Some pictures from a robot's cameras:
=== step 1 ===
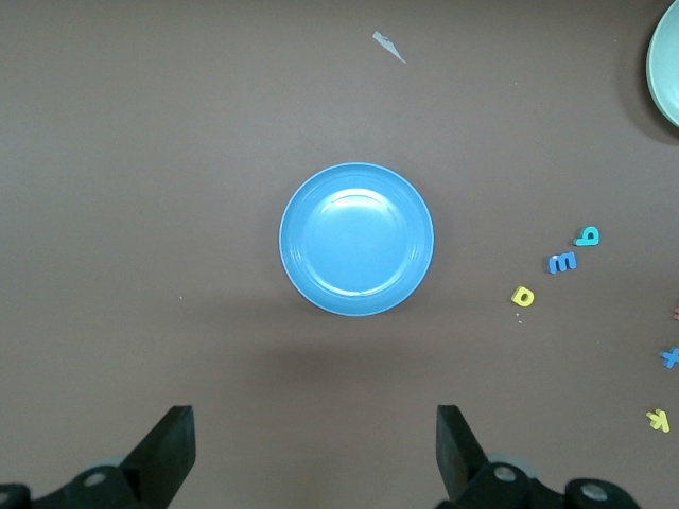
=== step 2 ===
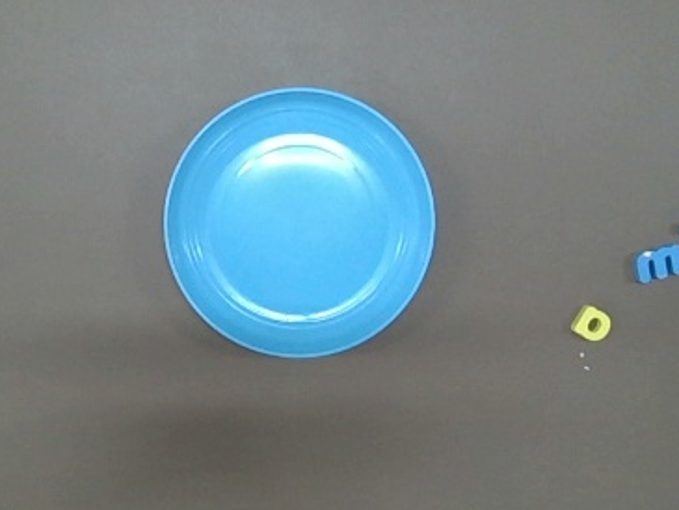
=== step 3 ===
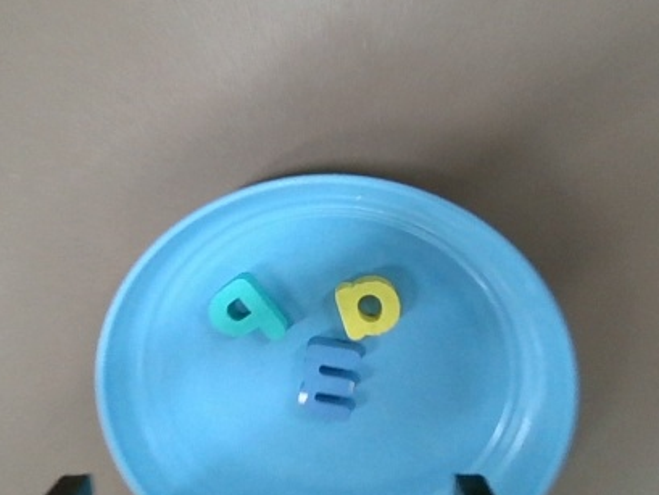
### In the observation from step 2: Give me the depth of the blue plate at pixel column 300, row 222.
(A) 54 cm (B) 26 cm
(A) 54 cm

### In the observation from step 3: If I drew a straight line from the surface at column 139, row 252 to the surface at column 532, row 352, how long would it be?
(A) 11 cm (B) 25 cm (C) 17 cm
(C) 17 cm

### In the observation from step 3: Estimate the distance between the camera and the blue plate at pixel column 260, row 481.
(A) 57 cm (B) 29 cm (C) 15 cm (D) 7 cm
(B) 29 cm

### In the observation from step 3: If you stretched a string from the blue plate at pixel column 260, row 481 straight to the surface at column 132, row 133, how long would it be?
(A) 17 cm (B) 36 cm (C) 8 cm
(A) 17 cm

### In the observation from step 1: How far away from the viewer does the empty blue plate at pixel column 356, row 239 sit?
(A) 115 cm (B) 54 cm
(B) 54 cm

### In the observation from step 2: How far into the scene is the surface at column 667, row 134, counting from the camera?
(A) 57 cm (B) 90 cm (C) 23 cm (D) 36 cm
(A) 57 cm

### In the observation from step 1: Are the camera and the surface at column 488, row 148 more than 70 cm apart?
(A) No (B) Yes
(A) No

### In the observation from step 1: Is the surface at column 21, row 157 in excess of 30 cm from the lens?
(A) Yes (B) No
(A) Yes

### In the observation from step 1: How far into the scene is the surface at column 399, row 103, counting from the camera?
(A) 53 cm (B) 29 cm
(A) 53 cm

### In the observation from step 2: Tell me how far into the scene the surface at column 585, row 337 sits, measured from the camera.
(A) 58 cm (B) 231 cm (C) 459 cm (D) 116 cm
(A) 58 cm

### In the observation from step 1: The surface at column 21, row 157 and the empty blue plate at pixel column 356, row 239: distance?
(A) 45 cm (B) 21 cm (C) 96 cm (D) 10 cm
(A) 45 cm

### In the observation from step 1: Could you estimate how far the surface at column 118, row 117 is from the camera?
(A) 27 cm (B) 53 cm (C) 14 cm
(B) 53 cm

